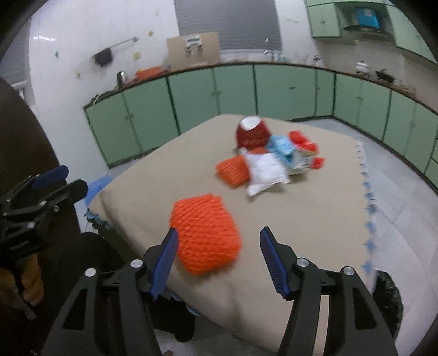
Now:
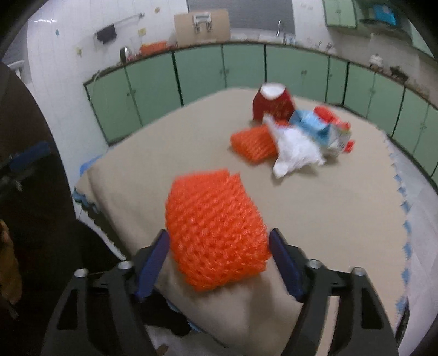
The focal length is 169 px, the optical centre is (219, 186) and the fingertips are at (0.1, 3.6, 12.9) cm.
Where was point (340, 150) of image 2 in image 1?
[306, 169]
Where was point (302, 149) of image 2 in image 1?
[271, 172]
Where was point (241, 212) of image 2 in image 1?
[222, 222]
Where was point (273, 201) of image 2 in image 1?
[246, 215]
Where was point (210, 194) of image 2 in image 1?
[199, 211]
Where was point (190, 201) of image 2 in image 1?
[186, 216]
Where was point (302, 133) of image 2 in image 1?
[274, 158]
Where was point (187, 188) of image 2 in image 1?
[183, 207]
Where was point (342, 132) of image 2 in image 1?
[306, 154]
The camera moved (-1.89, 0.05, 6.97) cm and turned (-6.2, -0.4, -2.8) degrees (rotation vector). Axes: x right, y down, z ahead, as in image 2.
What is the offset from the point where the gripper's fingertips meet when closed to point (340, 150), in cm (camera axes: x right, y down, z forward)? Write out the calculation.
In image 1: (306, 169)
Lens distortion: too large to triangulate
Estimated depth: about 20.3 cm
Right of the camera: about 18.5 cm
Down from the camera: about -5.5 cm
Offset = (right, down, depth) - fingertips = (18.5, -5.5, 20.3) - (0.1, 3.6, 12.9) = (18.4, -9.1, 7.4) cm
Would the fingertips close on that exact spot? no
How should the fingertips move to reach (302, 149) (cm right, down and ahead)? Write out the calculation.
In image 1: (271, 172)
Lens distortion: too large to triangulate
Estimated depth: about 19.9 cm
Right of the camera: about 11.0 cm
Down from the camera: about -4.9 cm
Offset = (right, down, depth) - fingertips = (11.0, -4.9, 19.9) - (0.1, 3.6, 12.9) = (10.9, -8.5, 7.0) cm
Would the fingertips close on that exact spot? no
